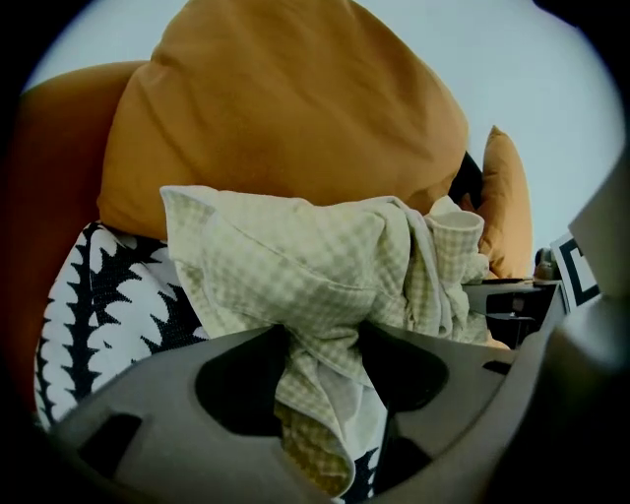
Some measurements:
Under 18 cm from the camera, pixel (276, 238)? Yes
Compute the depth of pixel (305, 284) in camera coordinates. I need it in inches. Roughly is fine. 3 in
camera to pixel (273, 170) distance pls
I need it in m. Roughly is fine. 0.09 m
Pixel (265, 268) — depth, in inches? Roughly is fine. 3 in
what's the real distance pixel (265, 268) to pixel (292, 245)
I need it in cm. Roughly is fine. 2 cm
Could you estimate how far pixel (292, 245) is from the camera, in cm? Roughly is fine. 7 cm
